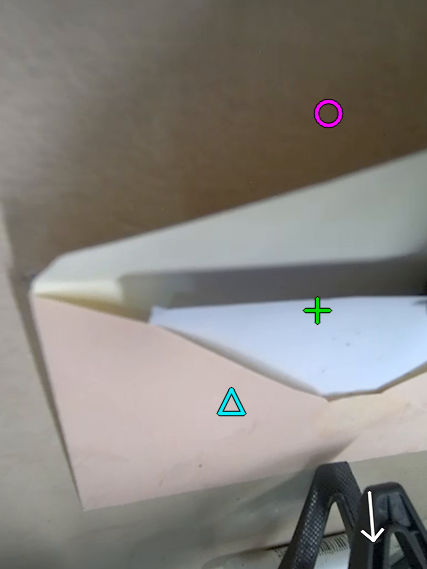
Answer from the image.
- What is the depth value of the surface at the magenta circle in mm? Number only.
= 62
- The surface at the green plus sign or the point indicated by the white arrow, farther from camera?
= point indicated by the white arrow
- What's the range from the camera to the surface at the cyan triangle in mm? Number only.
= 106
